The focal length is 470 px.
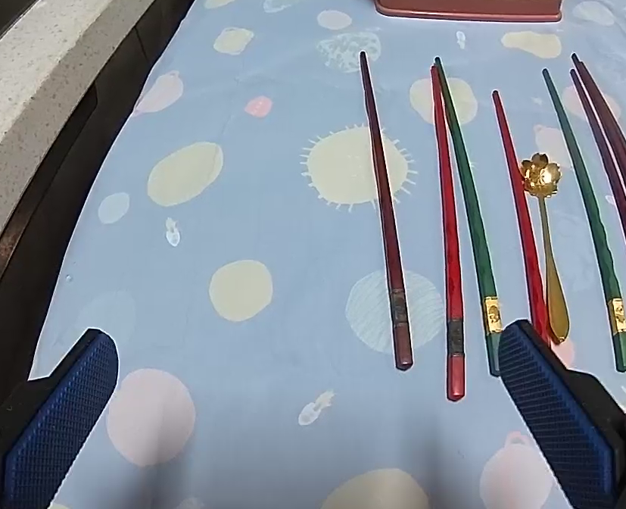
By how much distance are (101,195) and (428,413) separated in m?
0.237

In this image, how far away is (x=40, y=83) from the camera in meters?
0.261

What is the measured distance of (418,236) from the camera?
24.9cm

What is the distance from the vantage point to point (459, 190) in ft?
0.864

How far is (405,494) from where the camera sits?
18.0 centimetres

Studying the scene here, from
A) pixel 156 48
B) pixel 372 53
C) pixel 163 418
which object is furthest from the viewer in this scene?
pixel 156 48

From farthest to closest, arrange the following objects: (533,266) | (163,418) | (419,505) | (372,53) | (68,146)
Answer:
(372,53) → (68,146) → (533,266) → (163,418) → (419,505)

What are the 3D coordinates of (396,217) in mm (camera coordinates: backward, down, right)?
(-257, -20, 46)

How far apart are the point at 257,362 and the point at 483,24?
1.088ft

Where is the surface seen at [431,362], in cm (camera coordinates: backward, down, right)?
(-21.2, 5.2, 5.6)

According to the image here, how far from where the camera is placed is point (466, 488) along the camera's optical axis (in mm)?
178

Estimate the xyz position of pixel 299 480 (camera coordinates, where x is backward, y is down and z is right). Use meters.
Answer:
(-0.188, 0.100, -0.005)

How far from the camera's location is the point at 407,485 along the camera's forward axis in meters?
0.183

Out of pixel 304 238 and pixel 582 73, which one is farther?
pixel 582 73

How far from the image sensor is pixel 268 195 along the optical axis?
0.884 feet

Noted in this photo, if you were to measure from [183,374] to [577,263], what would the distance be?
21.6cm

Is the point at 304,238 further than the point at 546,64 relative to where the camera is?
No

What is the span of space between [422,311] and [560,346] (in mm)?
74

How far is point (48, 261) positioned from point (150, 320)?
0.107 meters

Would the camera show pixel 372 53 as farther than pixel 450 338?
Yes

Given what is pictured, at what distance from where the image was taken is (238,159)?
0.936 ft

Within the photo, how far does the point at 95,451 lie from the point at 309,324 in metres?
0.126

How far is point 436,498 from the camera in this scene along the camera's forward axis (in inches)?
7.00
